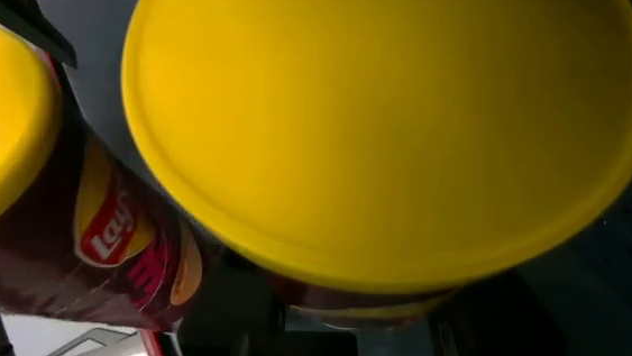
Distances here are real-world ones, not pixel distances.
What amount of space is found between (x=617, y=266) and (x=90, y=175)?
0.306 meters

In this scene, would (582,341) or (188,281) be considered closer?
(188,281)

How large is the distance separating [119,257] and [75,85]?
0.943 feet

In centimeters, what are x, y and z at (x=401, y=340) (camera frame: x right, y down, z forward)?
(5.5, 10.5, 23.9)

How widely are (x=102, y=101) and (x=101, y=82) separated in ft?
0.077

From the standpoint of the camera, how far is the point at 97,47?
14.43 inches

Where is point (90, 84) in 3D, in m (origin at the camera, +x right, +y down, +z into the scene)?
(-0.213, -0.088, 0.345)

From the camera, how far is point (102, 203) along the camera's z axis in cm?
11.8

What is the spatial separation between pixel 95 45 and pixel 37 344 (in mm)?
312

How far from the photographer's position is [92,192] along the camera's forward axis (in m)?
0.112

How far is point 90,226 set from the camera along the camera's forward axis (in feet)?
0.373

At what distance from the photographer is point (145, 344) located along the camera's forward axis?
24.9 cm

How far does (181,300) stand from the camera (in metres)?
0.187

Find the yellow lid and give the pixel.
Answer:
[387,117]

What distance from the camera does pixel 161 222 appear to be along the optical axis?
15.9 centimetres

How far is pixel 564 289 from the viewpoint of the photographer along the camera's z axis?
0.823ft

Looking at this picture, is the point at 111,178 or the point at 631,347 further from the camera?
the point at 631,347

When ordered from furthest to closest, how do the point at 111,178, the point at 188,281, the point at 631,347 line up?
1. the point at 631,347
2. the point at 188,281
3. the point at 111,178
